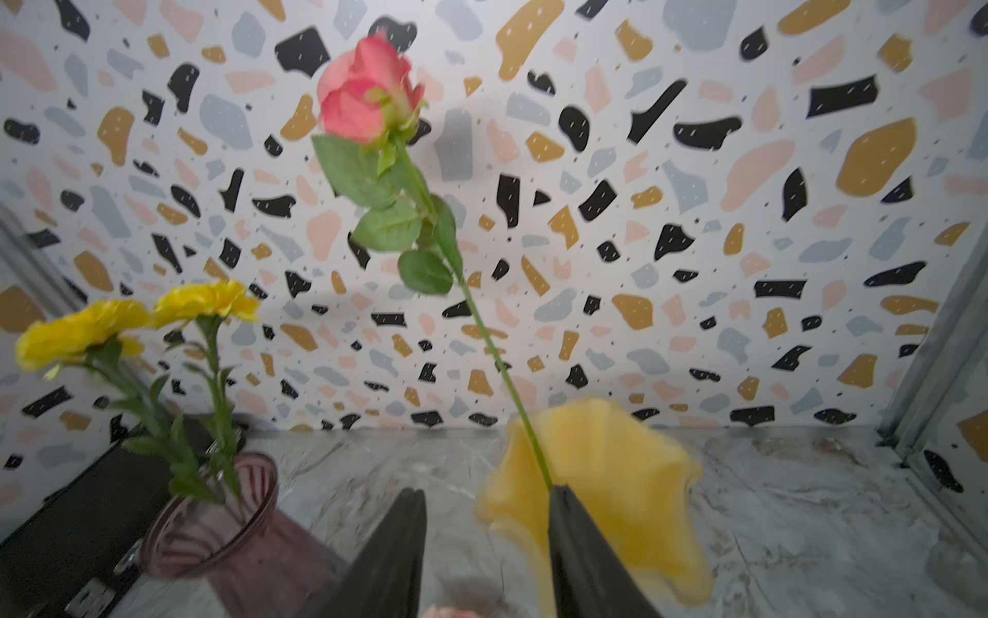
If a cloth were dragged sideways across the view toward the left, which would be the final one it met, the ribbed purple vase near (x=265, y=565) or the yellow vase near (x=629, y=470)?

the ribbed purple vase

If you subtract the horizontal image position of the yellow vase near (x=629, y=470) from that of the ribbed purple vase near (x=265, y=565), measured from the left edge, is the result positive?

no

